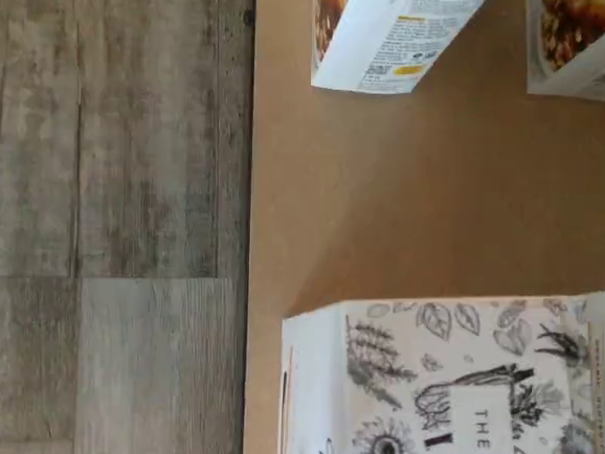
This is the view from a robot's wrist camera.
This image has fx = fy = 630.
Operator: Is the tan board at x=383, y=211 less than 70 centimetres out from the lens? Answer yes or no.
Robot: Yes
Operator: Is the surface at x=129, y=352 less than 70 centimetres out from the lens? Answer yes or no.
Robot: Yes
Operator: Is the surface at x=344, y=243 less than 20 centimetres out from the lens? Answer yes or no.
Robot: No
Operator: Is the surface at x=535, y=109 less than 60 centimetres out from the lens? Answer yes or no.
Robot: Yes
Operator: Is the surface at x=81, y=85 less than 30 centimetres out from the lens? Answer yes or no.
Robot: No
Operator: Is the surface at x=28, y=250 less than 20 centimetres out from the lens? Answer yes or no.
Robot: No
